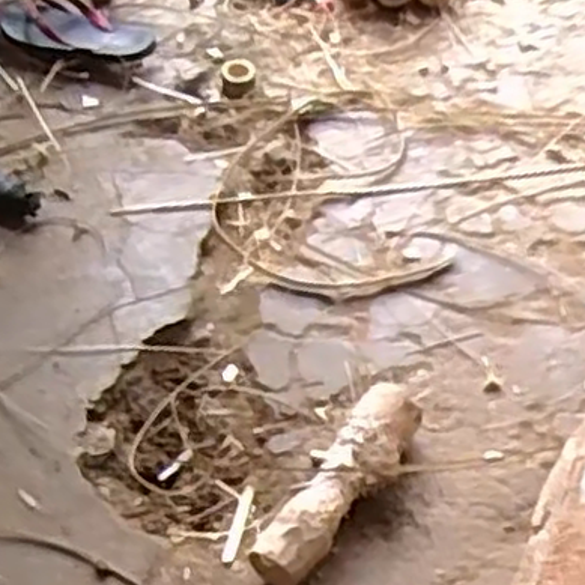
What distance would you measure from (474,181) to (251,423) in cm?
49.5

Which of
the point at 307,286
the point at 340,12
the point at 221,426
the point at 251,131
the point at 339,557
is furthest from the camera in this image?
the point at 340,12

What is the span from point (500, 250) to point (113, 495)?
58.3 cm

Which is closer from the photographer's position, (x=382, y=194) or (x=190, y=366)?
(x=190, y=366)

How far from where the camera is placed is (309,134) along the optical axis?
1.505 metres

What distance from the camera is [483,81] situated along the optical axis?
160.7cm

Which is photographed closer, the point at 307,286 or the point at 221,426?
the point at 221,426

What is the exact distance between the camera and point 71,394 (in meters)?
1.166

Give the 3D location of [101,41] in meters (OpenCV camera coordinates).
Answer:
(-0.292, -0.384, 1.564)

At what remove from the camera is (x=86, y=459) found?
3.678 ft

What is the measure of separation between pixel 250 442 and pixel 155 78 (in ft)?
2.129

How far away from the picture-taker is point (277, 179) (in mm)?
1458

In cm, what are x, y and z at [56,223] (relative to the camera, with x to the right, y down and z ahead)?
(-30.6, -9.0, 132.9)

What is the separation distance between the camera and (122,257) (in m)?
1.307

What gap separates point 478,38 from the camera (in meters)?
1.675

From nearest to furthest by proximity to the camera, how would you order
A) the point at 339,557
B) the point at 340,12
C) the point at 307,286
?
the point at 339,557
the point at 307,286
the point at 340,12

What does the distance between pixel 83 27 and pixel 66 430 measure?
70.4cm

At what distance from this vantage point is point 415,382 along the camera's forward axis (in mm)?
1207

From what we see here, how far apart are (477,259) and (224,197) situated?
1.134 ft

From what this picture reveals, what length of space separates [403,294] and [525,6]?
2.257ft

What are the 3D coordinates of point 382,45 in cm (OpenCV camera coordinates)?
(14.2, -39.1, 165.0)

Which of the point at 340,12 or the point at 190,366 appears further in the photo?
the point at 340,12

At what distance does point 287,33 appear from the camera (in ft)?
5.439
